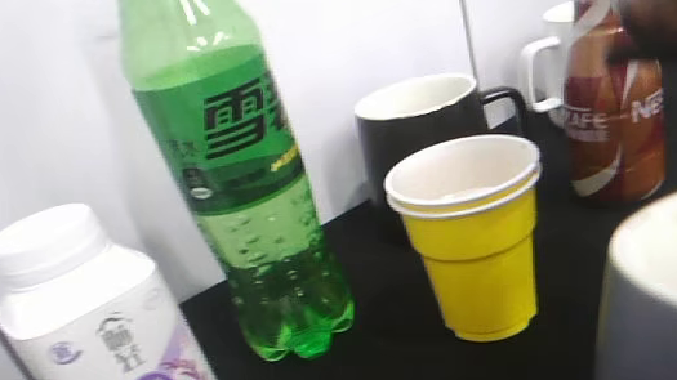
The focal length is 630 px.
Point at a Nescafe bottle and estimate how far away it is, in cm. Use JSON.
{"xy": [617, 111], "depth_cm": 37.1}
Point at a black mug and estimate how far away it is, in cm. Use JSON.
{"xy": [423, 124], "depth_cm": 37.4}
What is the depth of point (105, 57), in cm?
35.0
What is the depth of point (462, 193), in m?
0.308
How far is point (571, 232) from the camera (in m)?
0.374
